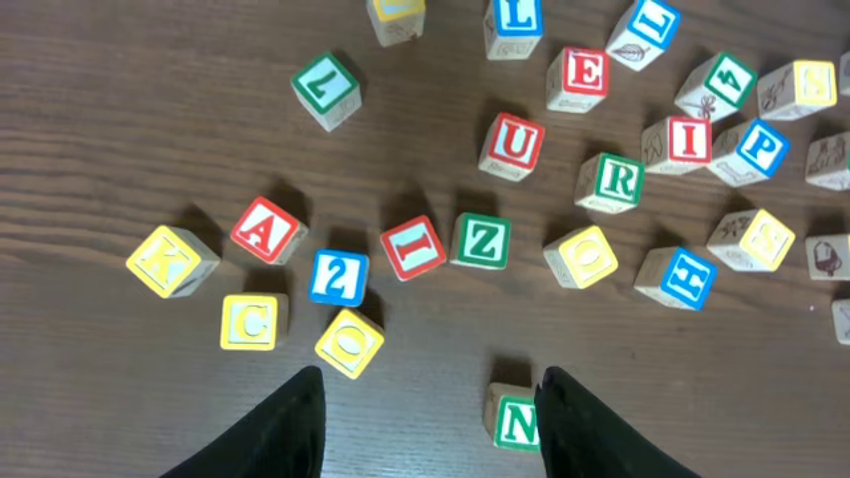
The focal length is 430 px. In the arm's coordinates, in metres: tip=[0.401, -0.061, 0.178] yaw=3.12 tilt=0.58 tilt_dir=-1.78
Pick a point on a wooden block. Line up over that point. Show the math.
Wooden block: pixel (349, 344)
Where the gripper would land: (392, 323)
Error right in the picture ~ -0.026 m
Error up in the picture ~ -0.010 m
Picture right, in the arm's axes = (cos(yaw), sin(yaw)) = (cos(3.12), sin(3.12)) = (-1.000, 0.022)
Picture up, in the arm's axes = (-sin(yaw), cos(yaw)) = (-0.022, -1.000)
Move = error right * picture right + error up * picture up = -0.026 * (-1.000, 0.022) + (-0.010) * (-0.022, -1.000) = (0.026, 0.009) m
Target = tip + move = (0.401, -0.061) + (0.026, 0.009) = (0.427, -0.052) m
Distance to move = sqrt(0.026**2 + 0.009**2) = 0.028 m
Lined up already (within 0.02 m)? 0.028 >= 0.02, so no
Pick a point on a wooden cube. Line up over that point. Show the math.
Wooden cube: pixel (577, 77)
Where the gripper would land: (392, 323)
Error right in the picture ~ 0.112 m
Error up in the picture ~ 0.154 m
Picture right, in the arm's axes = (cos(yaw), sin(yaw)) = (cos(3.12), sin(3.12)) = (-1.000, 0.022)
Picture up, in the arm's axes = (-sin(yaw), cos(yaw)) = (-0.022, -1.000)
Move = error right * picture right + error up * picture up = 0.112 * (-1.000, 0.022) + 0.154 * (-0.022, -1.000) = (-0.115, -0.152) m
Target = tip + move = (0.401, -0.061) + (-0.115, -0.152) = (0.286, -0.213) m
Distance to move = sqrt((-0.115)**2 + (-0.152)**2) = 0.191 m
Lined up already (within 0.02 m)? 0.191 >= 0.02, so no
